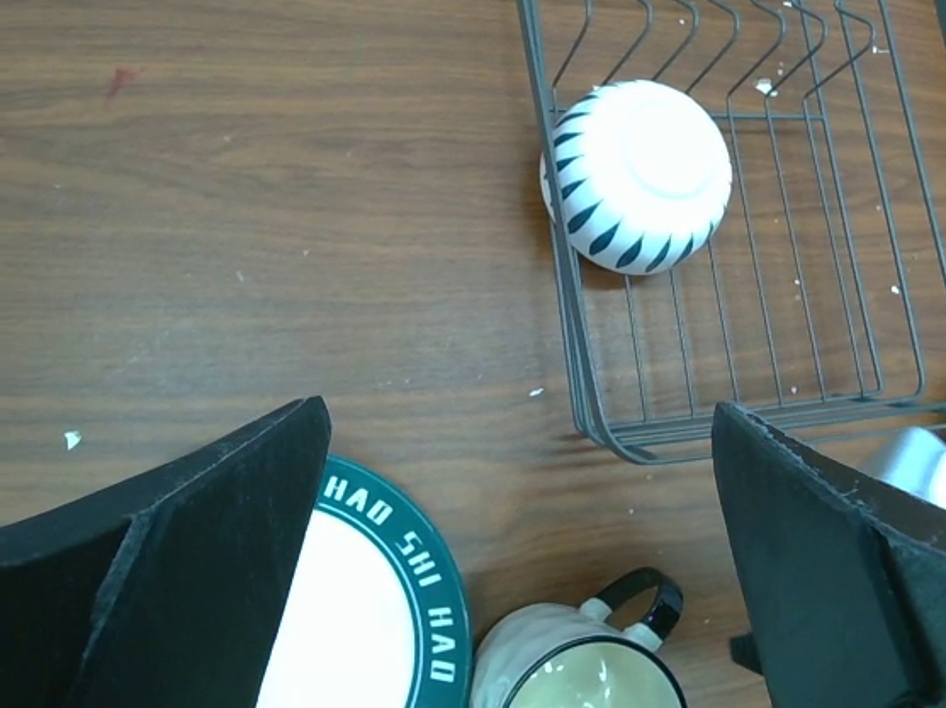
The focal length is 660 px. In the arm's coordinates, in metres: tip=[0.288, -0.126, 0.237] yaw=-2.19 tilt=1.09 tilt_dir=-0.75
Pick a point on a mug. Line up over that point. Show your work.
Mug: pixel (552, 656)
Going straight down, the gripper lands at: (429, 444)
Offset right in the image ≈ 0.047 m
Offset up in the image ≈ -0.088 m
Image right, in the arm's axes = (cos(yaw), sin(yaw)) = (cos(-2.19), sin(-2.19)) = (-0.580, -0.814)
Image up, in the arm's axes = (-sin(yaw), cos(yaw)) = (0.814, -0.580)
Move = offset right × image right + offset up × image up = 0.047 × (-0.580, -0.814) + (-0.088) × (0.814, -0.580) = (-0.099, 0.013) m
New position = tip + move = (0.288, -0.126) + (-0.099, 0.013) = (0.189, -0.113) m
Length of the move = √((-0.099)² + 0.013²) = 0.100 m
Lined up to begin with (within 0.02 m)? 0.100 ≥ 0.02, so no
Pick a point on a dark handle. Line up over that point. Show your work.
Dark handle: pixel (666, 610)
Going straight down, the gripper lands at: (429, 444)
Offset right in the image ≈ 0.104 m
Offset up in the image ≈ -0.076 m
Image right, in the arm's axes = (cos(yaw), sin(yaw)) = (cos(-2.19), sin(-2.19)) = (-0.580, -0.814)
Image up, in the arm's axes = (-sin(yaw), cos(yaw)) = (0.814, -0.580)
Move = offset right × image right + offset up × image up = 0.104 × (-0.580, -0.814) + (-0.076) × (0.814, -0.580) = (-0.122, -0.041) m
New position = tip + move = (0.288, -0.126) + (-0.122, -0.041) = (0.166, -0.167) m
Length of the move = √((-0.122)² + (-0.041)²) = 0.129 m
Lined up to begin with (within 0.02 m)? 0.129 ≥ 0.02, so no
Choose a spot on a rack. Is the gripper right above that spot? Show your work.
Rack: pixel (817, 316)
Going straight down, the gripper lands at: (429, 444)
Offset right in the image ≈ 0.256 m
Offset up in the image ≈ 0.087 m
Image right, in the arm's axes = (cos(yaw), sin(yaw)) = (cos(-2.19), sin(-2.19)) = (-0.580, -0.814)
Image up, in the arm's axes = (-sin(yaw), cos(yaw)) = (0.814, -0.580)
Move = offset right × image right + offset up × image up = 0.256 × (-0.580, -0.814) + 0.087 × (0.814, -0.580) = (-0.078, -0.259) m
New position = tip + move = (0.288, -0.126) + (-0.078, -0.259) = (0.210, -0.385) m
Length of the move = √((-0.078)² + (-0.259)²) = 0.270 m
Lined up (within 0.02 m)? 0.270 ≥ 0.02, so no
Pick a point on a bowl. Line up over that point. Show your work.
Bowl: pixel (642, 165)
Going straight down, the gripper lands at: (429, 444)
Offset right in the image ≈ 0.097 m
Offset up in the image ≈ 0.141 m
Image right, in the arm's axes = (cos(yaw), sin(yaw)) = (cos(-2.19), sin(-2.19)) = (-0.580, -0.814)
Image up, in the arm's axes = (-sin(yaw), cos(yaw)) = (0.814, -0.580)
Move = offset right × image right + offset up × image up = 0.097 × (-0.580, -0.814) + 0.141 × (0.814, -0.580) = (0.059, -0.161) m
New position = tip + move = (0.288, -0.126) + (0.059, -0.161) = (0.347, -0.287) m
Length of the move = √(0.059² + (-0.161)²) = 0.171 m
Lined up to begin with (within 0.02 m)? 0.171 ≥ 0.02, so no
